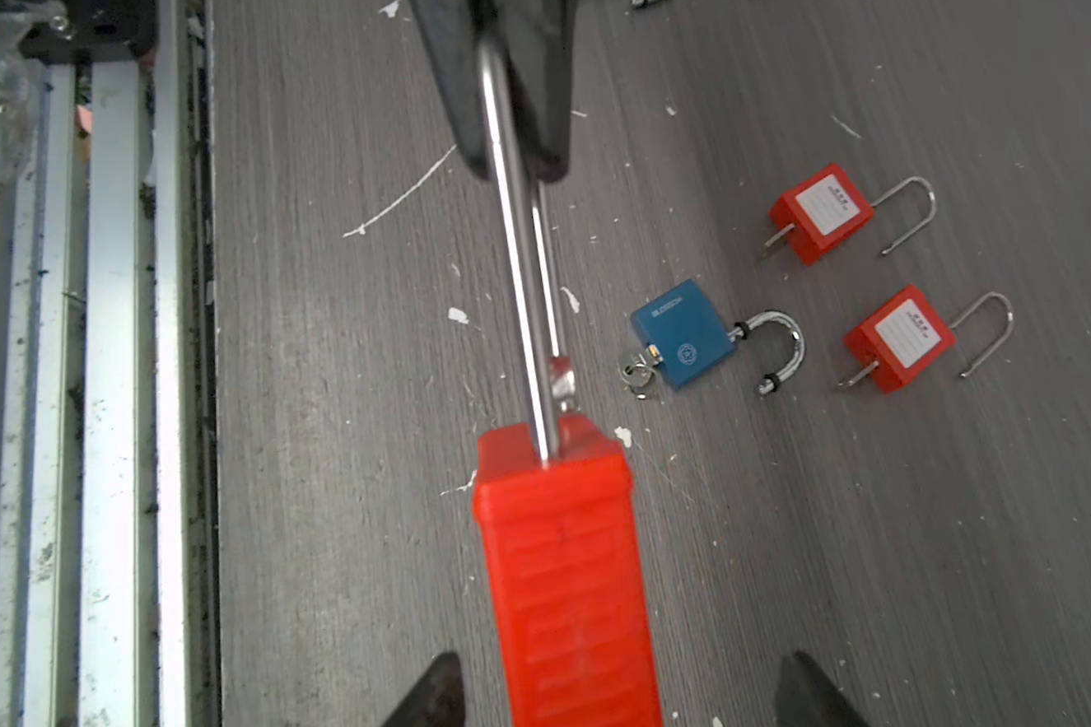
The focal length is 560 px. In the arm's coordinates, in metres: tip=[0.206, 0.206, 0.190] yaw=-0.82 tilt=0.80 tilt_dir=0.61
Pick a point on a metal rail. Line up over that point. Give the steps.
Metal rail: at (118, 377)
Where the gripper would land: (620, 679)
Offset right in the picture ≈ -0.211 m
Offset up in the picture ≈ 0.096 m
Picture right, in the arm's axes = (cos(yaw), sin(yaw)) = (cos(-0.82), sin(-0.82)) = (0.682, -0.731)
Picture up, in the arm's axes = (-sin(yaw), cos(yaw)) = (0.731, 0.682)
Move = offset right · picture right + offset up · picture up = -0.211 · (0.682, -0.731) + 0.096 · (0.731, 0.682) = (-0.074, 0.220) m
New position = tip + move = (0.206, 0.206) + (-0.074, 0.220) = (0.132, 0.426) m
Length of the move = √((-0.074)² + 0.220²) = 0.232 m
Lined up to begin with (within 0.02 m)? 0.232 ≥ 0.02, so no
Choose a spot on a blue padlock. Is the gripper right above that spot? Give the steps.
Blue padlock: at (679, 334)
Where the gripper would land: (620, 679)
Offset right in the picture ≈ 0.056 m
Offset up in the picture ≈ 0.123 m
Picture right, in the arm's axes = (cos(yaw), sin(yaw)) = (cos(-0.82), sin(-0.82)) = (0.682, -0.731)
Picture up, in the arm's axes = (-sin(yaw), cos(yaw)) = (0.731, 0.682)
Move = offset right · picture right + offset up · picture up = 0.056 · (0.682, -0.731) + 0.123 · (0.731, 0.682) = (0.128, 0.043) m
New position = tip + move = (0.206, 0.206) + (0.128, 0.043) = (0.334, 0.249) m
Length of the move = √(0.128² + 0.043²) = 0.135 m
Lined up (within 0.02 m)? 0.135 ≥ 0.02, so no
